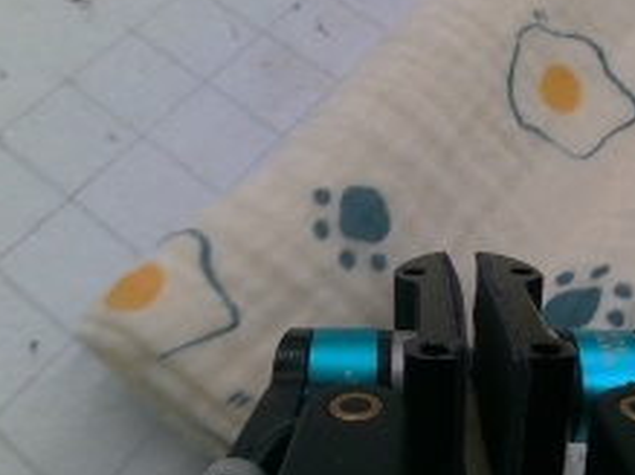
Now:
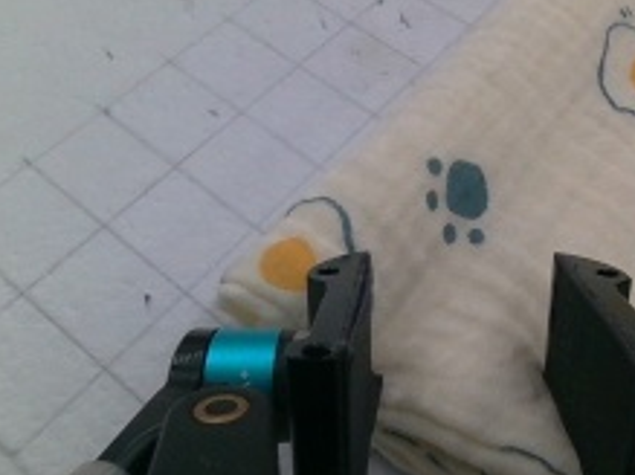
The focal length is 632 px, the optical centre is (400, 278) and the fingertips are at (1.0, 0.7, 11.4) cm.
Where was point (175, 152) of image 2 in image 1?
[70, 181]
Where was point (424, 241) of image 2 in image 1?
[311, 266]
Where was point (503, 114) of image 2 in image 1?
[399, 134]
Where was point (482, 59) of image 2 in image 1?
[376, 78]
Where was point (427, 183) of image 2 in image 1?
[314, 213]
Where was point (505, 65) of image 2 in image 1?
[401, 82]
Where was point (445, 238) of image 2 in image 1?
[341, 264]
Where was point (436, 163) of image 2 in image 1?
[324, 193]
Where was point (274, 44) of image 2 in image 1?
[179, 59]
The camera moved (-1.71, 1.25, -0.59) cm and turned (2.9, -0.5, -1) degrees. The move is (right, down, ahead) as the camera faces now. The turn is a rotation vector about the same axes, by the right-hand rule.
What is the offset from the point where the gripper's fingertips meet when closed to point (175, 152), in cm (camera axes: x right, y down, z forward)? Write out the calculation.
Same point in image 1: (70, 181)
Lens distortion: small
Without the rotation = (70, 181) rotated by (-2.9, 0.5, 1) degrees = (81, 208)
Shift in x = 81 - 175 = -94 px
Pixels from centre = 81 - 400 = -319 px
Depth = (focal length · move right - pixels from centre · move ahead) / shift = (632 · (-1.71) - (-319) · (-0.59)) / (-94) = (-1080.72 - 188.21) / (-94) = -1268.93 / (-94) = 13.5 cm
Right of the camera = (x - centre x) · depth / focal length = (175 - 400) · 13.5 / 632 = -4.8 cm
Down from the camera = (y - centre y) · depth / focal length = (152 - 278) · 13.5 / 632 = -2.7 cm
From the fingertips = (right, down, depth) - fingertips = (-4.8, -2.7, 13.5) - (1.0, 0.7, 11.4) = (-5.8, -3.4, 2.1) cm
Between the fingers? no
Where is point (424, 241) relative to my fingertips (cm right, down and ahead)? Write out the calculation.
Same point in image 1: (311, 266)
Lens distortion: small
Without the rotation = (311, 266) rotated by (-2.9, 0.5, 1) degrees = (317, 296)
Shift in x = 317 - 424 = -107 px
Pixels from centre = 317 - 400 = -83 px
Depth = (focal length · move right - pixels from centre · move ahead) / shift = (632 · (-1.71) - (-83) · (-0.59)) / (-107) = (-1080.72 - 48.97) / (-107) = -1129.69 / (-107) = 10.6 cm
Right of the camera = (x - centre x) · depth / focal length = (424 - 400) · 10.6 / 632 = 0.4 cm
Down from the camera = (y - centre y) · depth / focal length = (241 - 278) · 10.6 / 632 = -0.6 cm
From the fingertips = (right, down, depth) - fingertips = (0.4, -0.6, 10.6) - (1.0, 0.7, 11.4) = (-0.6, -1.3, -0.8) cm
Between the fingers? maybe
